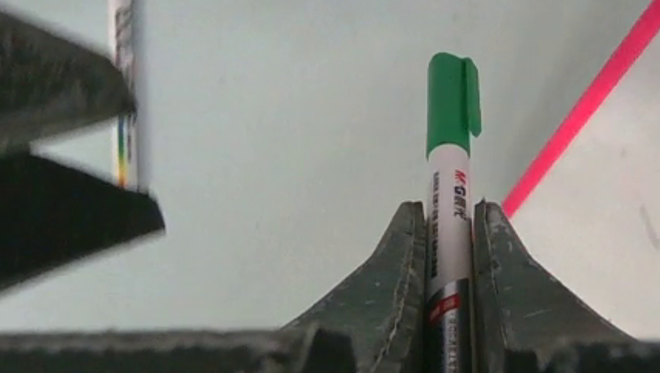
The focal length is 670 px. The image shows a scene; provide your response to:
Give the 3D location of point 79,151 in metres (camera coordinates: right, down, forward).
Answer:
(-0.116, -0.017, 0.340)

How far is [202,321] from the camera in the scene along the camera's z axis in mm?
332

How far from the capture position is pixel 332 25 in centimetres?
30.6

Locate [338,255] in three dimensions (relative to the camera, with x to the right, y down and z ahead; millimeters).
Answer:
(5, 31, 314)

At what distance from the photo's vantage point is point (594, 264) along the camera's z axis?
0.927ft

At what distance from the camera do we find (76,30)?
335mm

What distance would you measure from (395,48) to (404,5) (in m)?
0.020

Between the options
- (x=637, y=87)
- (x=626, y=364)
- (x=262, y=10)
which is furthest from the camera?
(x=262, y=10)

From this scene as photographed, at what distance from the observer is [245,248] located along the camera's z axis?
32.4 centimetres

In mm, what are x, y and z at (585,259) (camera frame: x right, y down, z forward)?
(113, 33, 283)

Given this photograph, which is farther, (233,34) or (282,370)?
(233,34)

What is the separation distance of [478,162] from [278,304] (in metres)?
0.114

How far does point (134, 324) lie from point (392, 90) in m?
0.165

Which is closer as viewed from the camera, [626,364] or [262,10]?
[626,364]

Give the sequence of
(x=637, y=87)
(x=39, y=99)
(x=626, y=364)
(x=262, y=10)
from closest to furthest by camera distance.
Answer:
(x=626, y=364) → (x=39, y=99) → (x=637, y=87) → (x=262, y=10)

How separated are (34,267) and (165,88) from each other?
0.139 m

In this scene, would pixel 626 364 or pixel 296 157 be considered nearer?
pixel 626 364

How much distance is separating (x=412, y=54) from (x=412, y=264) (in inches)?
8.25

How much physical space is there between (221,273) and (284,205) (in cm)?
4.4

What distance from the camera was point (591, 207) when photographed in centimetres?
28.0

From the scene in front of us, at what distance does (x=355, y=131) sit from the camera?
307mm

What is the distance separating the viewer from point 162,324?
33.7cm

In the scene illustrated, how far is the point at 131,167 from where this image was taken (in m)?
0.329
